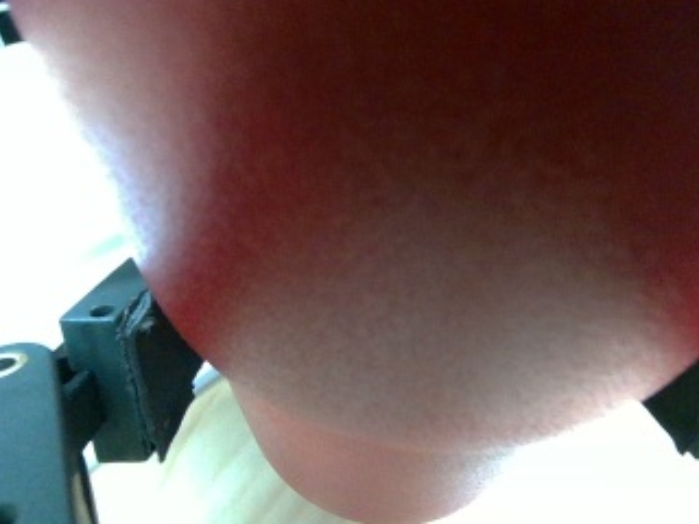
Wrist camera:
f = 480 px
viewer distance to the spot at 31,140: 11.0 inches.
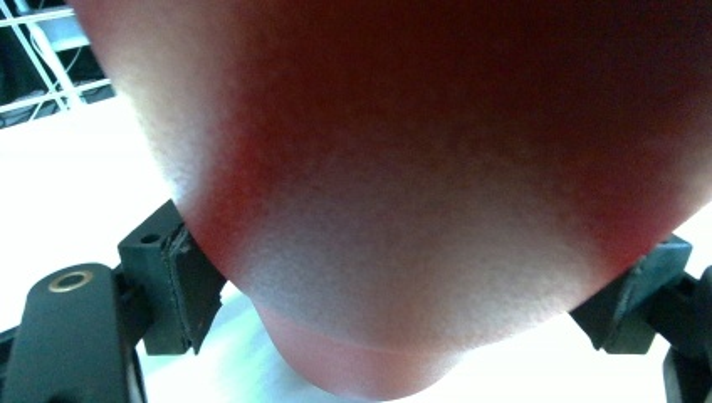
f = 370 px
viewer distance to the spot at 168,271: 2.8 inches.
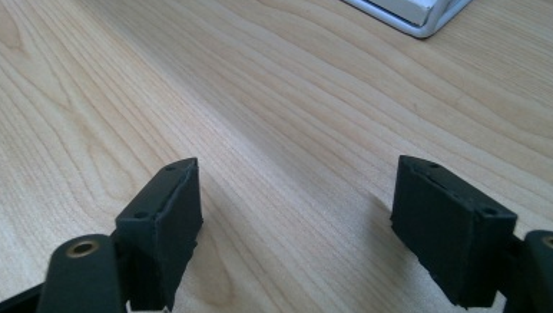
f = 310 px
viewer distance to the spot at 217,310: 4.3 inches.
